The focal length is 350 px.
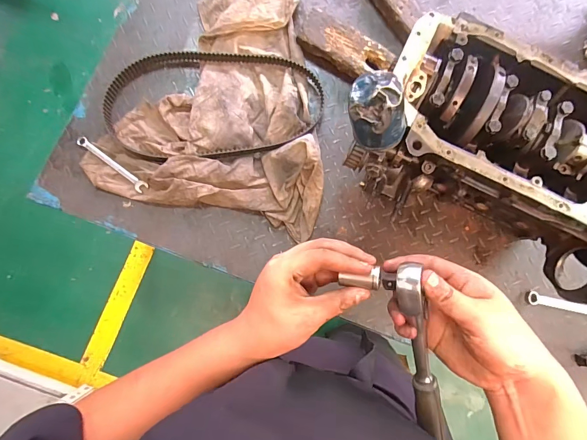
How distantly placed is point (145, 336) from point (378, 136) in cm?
133.2

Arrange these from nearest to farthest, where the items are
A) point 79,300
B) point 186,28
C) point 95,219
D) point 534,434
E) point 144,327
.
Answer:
point 534,434
point 95,219
point 186,28
point 144,327
point 79,300

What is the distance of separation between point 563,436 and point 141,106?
84.8 cm

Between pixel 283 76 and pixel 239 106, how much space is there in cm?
13.1

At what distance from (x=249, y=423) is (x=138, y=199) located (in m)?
0.603

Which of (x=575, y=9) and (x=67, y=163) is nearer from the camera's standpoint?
(x=67, y=163)

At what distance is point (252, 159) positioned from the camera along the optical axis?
0.754 m

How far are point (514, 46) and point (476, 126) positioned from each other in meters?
0.151

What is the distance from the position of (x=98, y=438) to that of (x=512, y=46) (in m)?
0.726

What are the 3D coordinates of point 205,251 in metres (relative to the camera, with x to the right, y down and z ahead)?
(-0.187, 0.067, 0.734)

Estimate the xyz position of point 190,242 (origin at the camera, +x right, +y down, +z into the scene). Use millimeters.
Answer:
(-220, 47, 741)

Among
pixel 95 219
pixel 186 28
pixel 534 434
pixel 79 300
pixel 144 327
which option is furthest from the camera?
pixel 79 300

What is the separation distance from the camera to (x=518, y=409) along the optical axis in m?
0.302

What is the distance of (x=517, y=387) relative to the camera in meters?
0.302

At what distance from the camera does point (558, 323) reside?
75.3 cm

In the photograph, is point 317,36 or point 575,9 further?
point 575,9

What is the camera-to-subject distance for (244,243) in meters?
0.744

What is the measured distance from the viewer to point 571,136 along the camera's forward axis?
0.526 metres

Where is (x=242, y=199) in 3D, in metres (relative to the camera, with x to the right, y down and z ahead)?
(-0.109, -0.044, 0.734)

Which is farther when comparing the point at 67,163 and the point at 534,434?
the point at 67,163

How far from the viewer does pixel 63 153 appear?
741mm

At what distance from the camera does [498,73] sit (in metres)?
0.517

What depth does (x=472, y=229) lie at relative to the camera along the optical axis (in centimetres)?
78.4
